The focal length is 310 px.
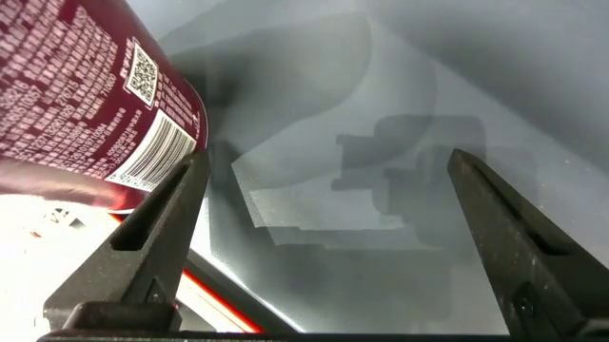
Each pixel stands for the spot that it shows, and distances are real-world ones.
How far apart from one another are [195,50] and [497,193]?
0.135m

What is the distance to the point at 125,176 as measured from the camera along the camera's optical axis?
3.96 inches

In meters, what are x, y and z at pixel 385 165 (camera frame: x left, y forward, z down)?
(-0.035, 0.139, -0.003)

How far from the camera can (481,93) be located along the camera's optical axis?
0.150 meters

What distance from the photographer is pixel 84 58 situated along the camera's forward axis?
6.9 centimetres

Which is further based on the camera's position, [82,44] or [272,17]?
[272,17]

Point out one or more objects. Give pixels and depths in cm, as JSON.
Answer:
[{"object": "can", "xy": [95, 95], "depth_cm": 7.5}]

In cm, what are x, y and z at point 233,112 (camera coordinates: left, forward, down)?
(3.2, 13.8, -2.6)

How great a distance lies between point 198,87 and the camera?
140 mm

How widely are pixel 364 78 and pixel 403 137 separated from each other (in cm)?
3.3

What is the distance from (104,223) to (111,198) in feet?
0.087

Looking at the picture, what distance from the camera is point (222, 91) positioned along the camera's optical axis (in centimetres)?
14.0

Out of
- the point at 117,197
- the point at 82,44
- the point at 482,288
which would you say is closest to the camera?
the point at 82,44

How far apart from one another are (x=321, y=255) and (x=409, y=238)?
0.038 meters

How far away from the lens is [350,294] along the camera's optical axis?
0.127 m

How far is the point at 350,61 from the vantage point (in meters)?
0.148

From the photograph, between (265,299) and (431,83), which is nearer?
(265,299)

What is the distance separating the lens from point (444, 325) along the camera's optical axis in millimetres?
127
